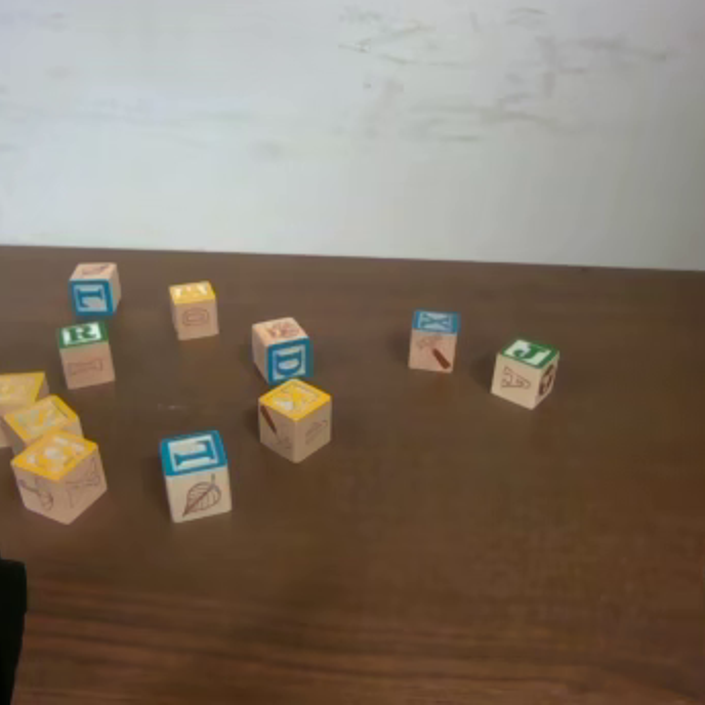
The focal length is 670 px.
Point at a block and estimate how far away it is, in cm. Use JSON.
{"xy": [195, 458], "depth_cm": 32.8}
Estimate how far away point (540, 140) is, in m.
0.56
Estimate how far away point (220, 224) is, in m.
0.62
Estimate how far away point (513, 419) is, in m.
0.41
